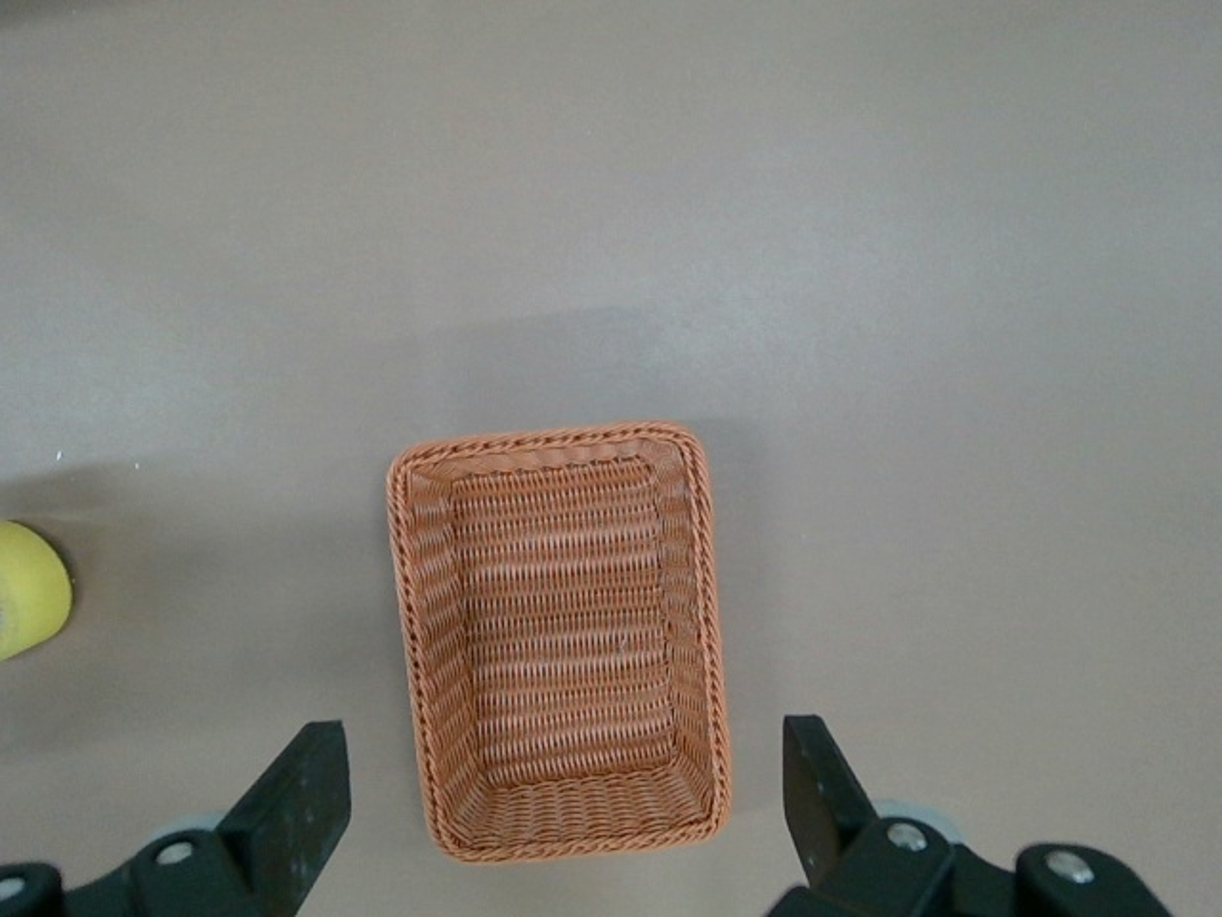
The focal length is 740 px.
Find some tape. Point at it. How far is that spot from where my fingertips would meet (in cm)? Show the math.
Where the fingertips would meet: at (567, 730), depth ≈ 16.4 cm
Tape: at (29, 587), depth ≈ 57.3 cm
Ahead = object depth - fingertip depth = 57.3 - 16.4 = 40.9 cm
Right of the fingertips ≈ -44.9 cm
Down from the fingertips ≈ 3.9 cm
Distance = sqrt(ahead^2 + right^2 + down^2) = sqrt(40.9^2 + (-44.9)^2 + 3.9^2) = 60.9 cm
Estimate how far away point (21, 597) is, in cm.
56.8
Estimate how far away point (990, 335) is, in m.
0.602
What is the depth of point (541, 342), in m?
0.606
